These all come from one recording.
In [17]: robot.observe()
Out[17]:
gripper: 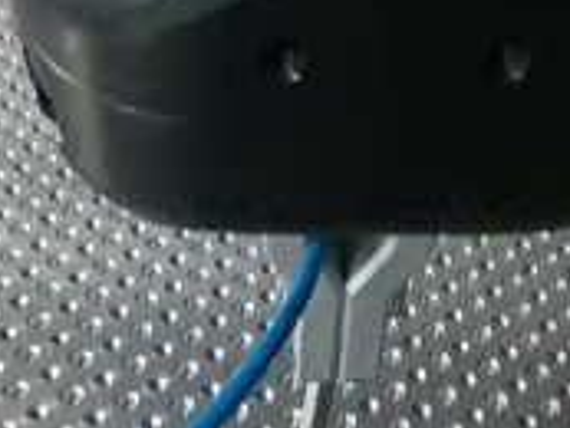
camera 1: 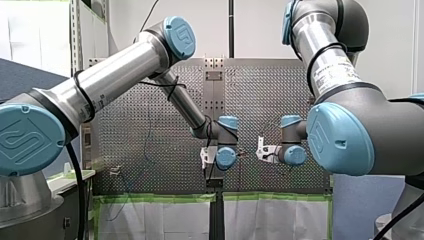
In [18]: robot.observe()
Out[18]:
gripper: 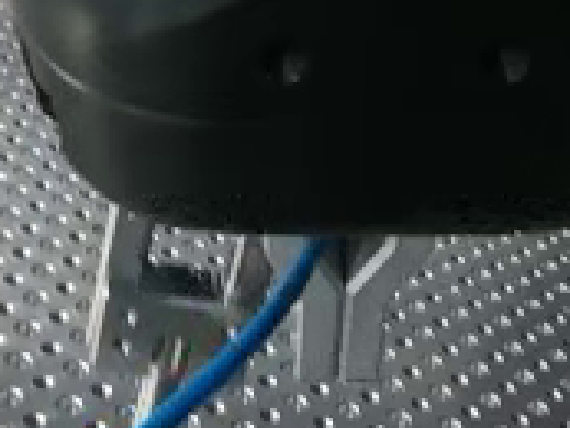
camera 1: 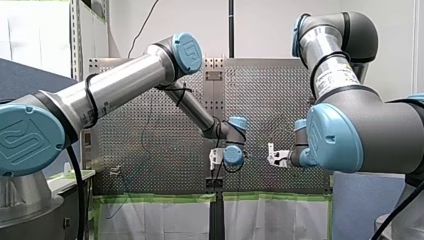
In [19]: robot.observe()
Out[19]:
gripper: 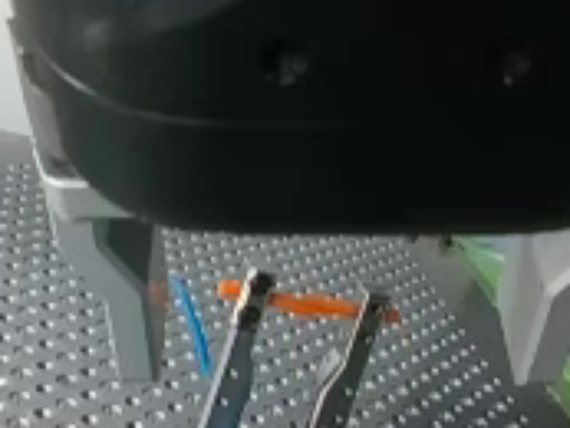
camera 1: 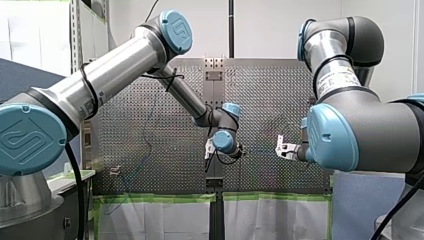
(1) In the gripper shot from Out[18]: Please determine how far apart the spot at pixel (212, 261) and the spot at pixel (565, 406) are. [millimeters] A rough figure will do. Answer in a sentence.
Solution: The real-world distance between the spot at pixel (212, 261) and the spot at pixel (565, 406) is approximately 158 mm.
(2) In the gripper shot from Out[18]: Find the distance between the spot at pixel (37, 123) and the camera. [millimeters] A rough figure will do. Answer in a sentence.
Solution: Measured from the camera, the spot at pixel (37, 123) is 510 mm away.
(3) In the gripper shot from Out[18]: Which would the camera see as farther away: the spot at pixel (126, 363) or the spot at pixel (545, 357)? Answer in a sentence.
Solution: Depth comparison of the spot at pixel (126, 363) and the spot at pixel (545, 357): the farther is the spot at pixel (545, 357).
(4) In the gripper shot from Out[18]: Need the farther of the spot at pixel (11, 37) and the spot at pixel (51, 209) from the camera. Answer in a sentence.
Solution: Between the spot at pixel (51, 209) and the spot at pixel (11, 37), the one that lies farther from the camera is the spot at pixel (11, 37).
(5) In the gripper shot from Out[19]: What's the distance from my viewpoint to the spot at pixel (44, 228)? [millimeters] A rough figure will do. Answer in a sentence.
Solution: The spot at pixel (44, 228) sits 603 mm from the camera.
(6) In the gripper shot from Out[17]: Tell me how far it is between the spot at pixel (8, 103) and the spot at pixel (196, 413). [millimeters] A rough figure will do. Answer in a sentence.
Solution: The distance separating the spot at pixel (8, 103) and the spot at pixel (196, 413) is roughly 246 mm.
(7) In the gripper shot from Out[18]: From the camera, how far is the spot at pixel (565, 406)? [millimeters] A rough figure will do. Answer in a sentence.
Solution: The distance from the camera to the spot at pixel (565, 406) is 399 mm.
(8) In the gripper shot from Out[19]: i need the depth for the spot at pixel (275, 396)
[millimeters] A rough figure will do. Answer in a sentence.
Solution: Looking through the camera, the spot at pixel (275, 396) is about 490 mm away.
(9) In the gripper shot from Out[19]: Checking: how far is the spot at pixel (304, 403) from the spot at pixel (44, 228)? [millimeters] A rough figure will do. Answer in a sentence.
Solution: Between the spot at pixel (304, 403) and the spot at pixel (44, 228), the distance is 209 mm.
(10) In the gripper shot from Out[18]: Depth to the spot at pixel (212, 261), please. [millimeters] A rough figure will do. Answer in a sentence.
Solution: Seen from the camera, the spot at pixel (212, 261) lies at a depth of 433 mm.
